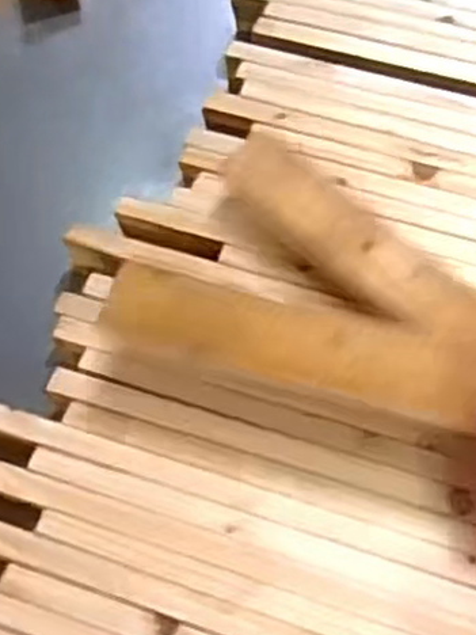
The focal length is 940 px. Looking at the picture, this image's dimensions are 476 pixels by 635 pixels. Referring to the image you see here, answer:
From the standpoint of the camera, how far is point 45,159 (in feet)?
2.611

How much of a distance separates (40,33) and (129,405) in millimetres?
395

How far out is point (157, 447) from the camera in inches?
24.27

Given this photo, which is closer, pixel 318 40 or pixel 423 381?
pixel 423 381

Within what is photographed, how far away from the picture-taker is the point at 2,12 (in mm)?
850

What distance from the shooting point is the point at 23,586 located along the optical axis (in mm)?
591

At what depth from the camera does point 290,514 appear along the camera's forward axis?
0.588 metres

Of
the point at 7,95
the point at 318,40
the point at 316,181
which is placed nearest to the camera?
the point at 316,181

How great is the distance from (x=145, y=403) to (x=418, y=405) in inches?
6.97

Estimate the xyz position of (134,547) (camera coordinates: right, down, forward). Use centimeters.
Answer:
(-6.2, 13.9, 59.5)

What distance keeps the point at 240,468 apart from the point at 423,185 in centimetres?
24.7

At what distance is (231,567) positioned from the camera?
58.4 cm

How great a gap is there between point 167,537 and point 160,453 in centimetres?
5.3

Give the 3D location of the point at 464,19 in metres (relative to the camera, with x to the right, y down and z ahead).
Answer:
(0.184, -0.242, 0.733)

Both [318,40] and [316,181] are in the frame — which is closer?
[316,181]

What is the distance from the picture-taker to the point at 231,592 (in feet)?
1.899

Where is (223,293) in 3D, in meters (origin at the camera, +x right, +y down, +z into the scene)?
(-0.009, -0.016, 0.609)

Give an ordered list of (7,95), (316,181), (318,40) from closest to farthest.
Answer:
(316,181) → (318,40) → (7,95)

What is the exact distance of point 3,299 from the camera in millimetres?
747

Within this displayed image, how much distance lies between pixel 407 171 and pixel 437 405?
199 mm

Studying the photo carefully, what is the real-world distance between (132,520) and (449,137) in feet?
1.168

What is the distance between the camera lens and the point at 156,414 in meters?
0.621

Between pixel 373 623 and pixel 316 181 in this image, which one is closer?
pixel 373 623
